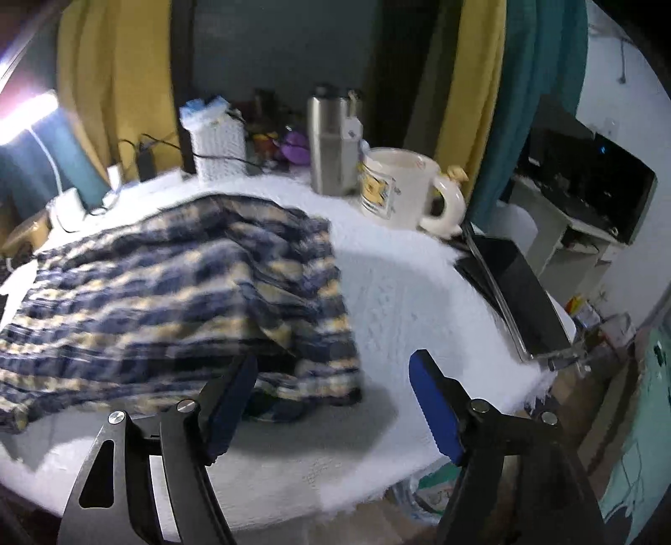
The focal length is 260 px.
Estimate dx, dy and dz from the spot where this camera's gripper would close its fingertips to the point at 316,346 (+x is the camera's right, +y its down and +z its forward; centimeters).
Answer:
(-1.2, -0.2, 2.7)

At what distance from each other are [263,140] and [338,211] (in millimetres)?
292

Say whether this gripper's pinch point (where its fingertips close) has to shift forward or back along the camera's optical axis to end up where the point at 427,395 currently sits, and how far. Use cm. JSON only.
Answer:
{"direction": "back", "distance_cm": 3.8}

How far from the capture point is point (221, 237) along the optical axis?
214 millimetres

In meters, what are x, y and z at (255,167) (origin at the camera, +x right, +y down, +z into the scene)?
(-0.150, -0.229, 0.436)

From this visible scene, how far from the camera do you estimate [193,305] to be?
0.551 ft

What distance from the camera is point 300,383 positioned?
147 mm

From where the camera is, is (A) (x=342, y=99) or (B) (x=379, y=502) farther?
(A) (x=342, y=99)

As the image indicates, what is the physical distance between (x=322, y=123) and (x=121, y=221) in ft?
1.213

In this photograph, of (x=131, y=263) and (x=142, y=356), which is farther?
(x=131, y=263)

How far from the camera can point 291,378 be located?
0.151 metres

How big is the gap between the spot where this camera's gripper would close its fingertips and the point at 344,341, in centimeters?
2.8

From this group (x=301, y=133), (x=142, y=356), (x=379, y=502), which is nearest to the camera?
(x=379, y=502)

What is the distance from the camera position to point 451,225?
282mm

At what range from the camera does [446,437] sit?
69 millimetres

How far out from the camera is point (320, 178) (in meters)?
0.365

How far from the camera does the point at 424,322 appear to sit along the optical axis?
21.4cm

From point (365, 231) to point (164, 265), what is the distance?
0.754 ft

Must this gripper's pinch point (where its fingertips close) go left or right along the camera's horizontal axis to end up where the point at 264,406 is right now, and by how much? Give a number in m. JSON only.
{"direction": "left", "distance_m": 0.042}

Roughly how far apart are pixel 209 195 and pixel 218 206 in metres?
0.016

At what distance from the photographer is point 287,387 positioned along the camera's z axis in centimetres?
14.5

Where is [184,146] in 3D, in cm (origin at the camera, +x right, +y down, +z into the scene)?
(-32.2, -30.7, 43.0)

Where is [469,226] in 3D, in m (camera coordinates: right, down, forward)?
(0.166, -0.079, 0.284)

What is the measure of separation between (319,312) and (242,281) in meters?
0.055

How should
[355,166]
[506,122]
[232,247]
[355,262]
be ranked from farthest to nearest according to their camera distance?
[506,122], [355,166], [355,262], [232,247]

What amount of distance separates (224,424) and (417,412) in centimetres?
13.2
